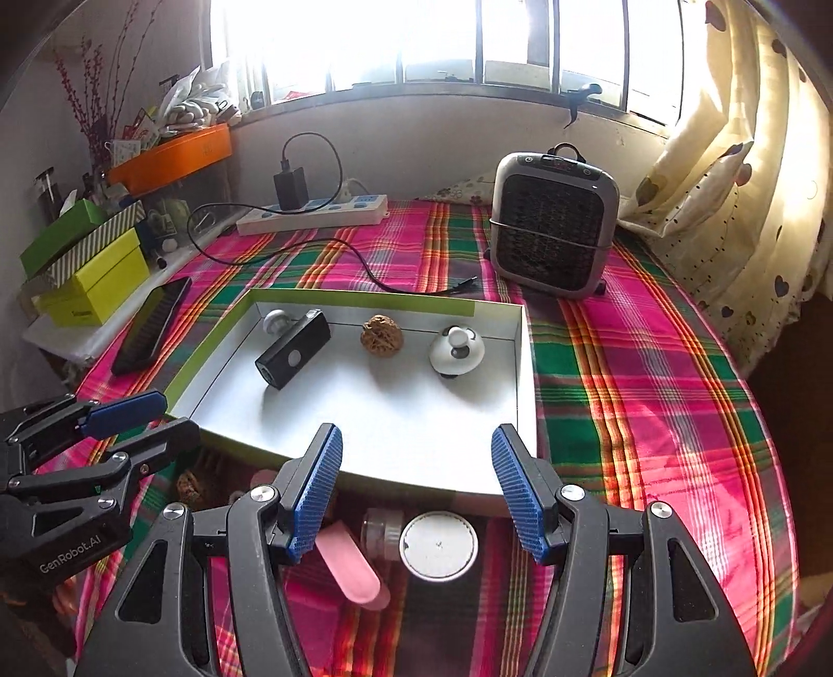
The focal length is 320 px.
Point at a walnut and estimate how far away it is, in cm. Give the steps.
Pixel: (382, 335)
Opposite edges: (366, 322), (397, 352)
Size in pixels = √((397 − 366)² + (352 − 322)²) = 43 px
True size ≈ 3.1 cm
Distance from the camera = focal length × true size / size in pixels = 320 × 3.1 / 43 = 23.1 cm
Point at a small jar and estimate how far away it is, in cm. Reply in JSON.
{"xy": [382, 534], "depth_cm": 12.9}
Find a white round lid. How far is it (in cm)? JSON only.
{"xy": [438, 545], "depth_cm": 11.9}
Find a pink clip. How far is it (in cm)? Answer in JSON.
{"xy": [349, 568], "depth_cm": 11.8}
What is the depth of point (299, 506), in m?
0.073
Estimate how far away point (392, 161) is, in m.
0.515
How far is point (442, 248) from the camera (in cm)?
37.6
